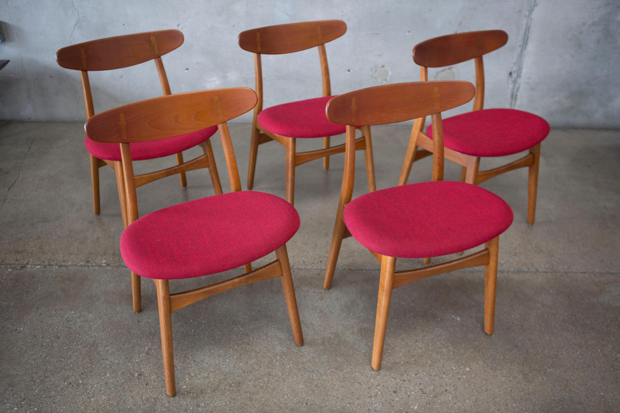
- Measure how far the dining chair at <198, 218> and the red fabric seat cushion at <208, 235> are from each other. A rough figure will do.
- 0.1 meters.
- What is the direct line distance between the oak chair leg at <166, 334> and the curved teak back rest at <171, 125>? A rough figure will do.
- 0.6 meters.
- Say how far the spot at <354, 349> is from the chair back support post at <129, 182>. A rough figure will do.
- 0.8 meters.
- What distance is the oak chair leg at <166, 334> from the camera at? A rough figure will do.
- 1.5 meters.
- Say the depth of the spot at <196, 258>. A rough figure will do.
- 1.5 meters.
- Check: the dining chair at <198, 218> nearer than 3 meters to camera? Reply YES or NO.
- YES.
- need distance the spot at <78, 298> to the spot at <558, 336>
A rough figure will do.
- 1.5 meters.
